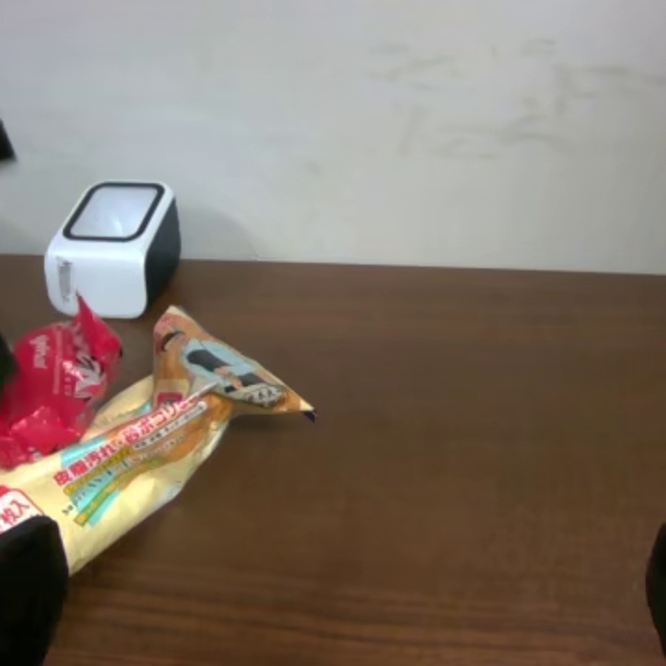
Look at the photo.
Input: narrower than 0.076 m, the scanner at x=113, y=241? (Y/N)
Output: N
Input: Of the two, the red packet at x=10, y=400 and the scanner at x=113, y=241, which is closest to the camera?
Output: The red packet
